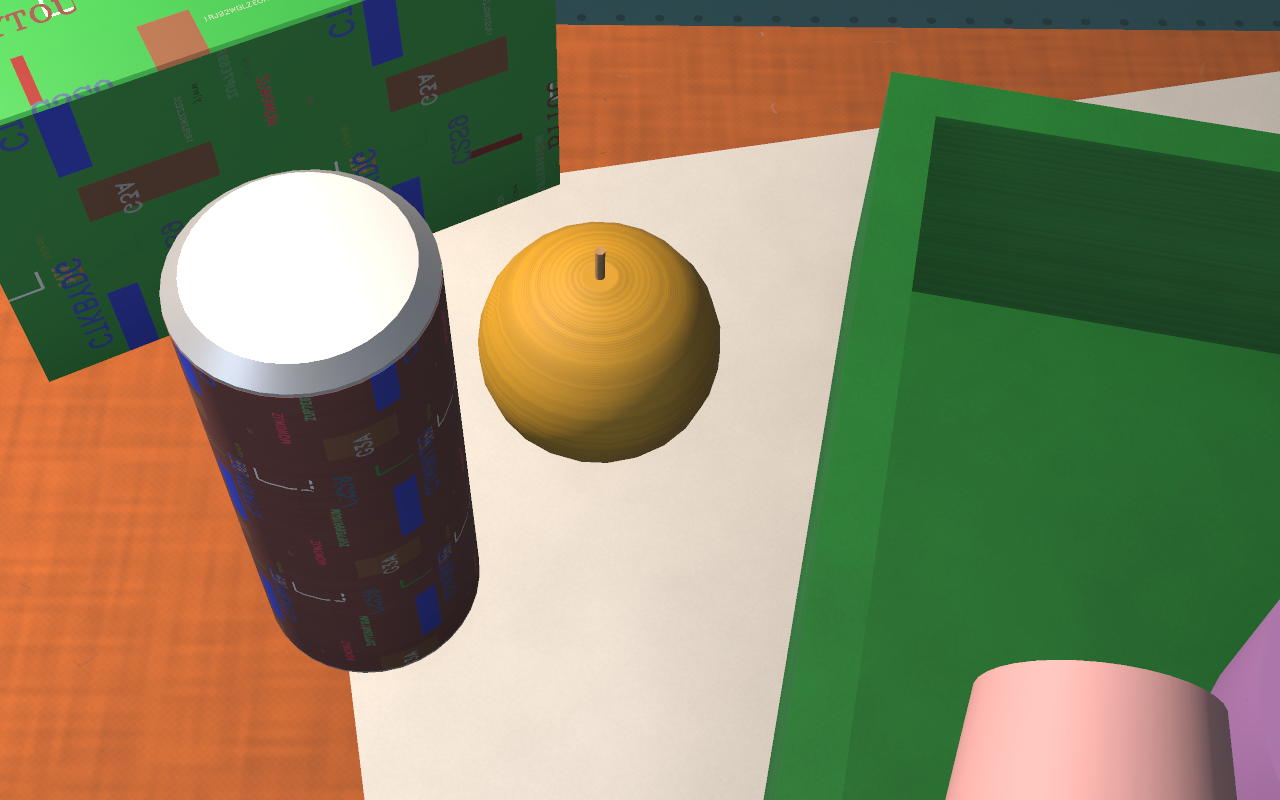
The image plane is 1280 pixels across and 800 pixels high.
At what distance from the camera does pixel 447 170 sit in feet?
1.540

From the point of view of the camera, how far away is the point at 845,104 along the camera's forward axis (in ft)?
1.716

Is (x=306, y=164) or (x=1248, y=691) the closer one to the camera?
(x=1248, y=691)

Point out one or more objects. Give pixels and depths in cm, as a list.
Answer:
- can (331, 409): 31.1 cm

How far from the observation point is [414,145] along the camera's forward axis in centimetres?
45.5

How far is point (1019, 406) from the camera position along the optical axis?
459 mm

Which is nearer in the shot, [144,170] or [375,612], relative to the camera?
[375,612]

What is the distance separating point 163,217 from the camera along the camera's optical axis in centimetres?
43.0

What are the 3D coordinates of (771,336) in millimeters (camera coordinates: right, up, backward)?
(37, 18, -473)

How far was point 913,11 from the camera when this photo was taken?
174.5 centimetres

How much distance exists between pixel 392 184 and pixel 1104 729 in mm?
241

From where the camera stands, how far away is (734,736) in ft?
1.342

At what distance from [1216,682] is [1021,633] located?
0.158 feet

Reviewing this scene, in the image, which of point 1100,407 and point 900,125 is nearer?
point 900,125

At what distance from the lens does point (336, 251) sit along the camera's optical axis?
0.318 m

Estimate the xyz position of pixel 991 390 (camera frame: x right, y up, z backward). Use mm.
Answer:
(96, 3, -461)

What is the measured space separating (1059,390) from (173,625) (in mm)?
243

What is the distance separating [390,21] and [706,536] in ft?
0.501
